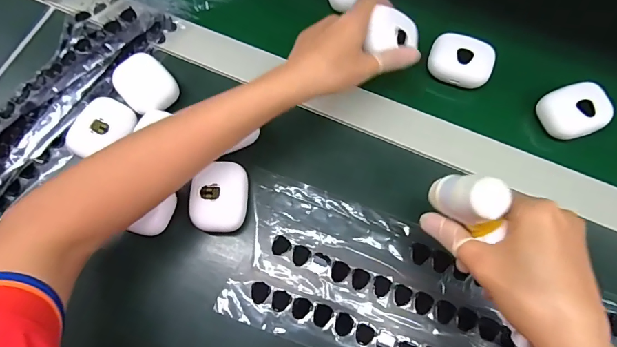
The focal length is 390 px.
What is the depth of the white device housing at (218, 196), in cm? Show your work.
Edge pixels: (218, 161), (218, 232)
Physical span ~ 6.1 cm
Span in the image = 232 - 161 = 71 px
Distance = focal length * physical span / span in the image = 390 * 6.1 / 71 = 33.5 cm
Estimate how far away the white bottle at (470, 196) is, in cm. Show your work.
Edge pixels: (427, 195), (512, 200)
Physical span ~ 5.2 cm
Span in the image = sqrt((512 - 427)**2 + (200 - 195)**2) = 85 px
Distance = focal length * physical span / span in the image = 390 * 5.2 / 85 = 23.9 cm
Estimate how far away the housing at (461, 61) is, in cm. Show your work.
Edge pixels: (430, 50), (493, 70)
Physical span ~ 6.3 cm
Span in the image = sqrt((493 - 430)**2 + (70 - 50)**2) = 66 px
Distance = focal length * physical span / span in the image = 390 * 6.3 / 66 = 37.2 cm
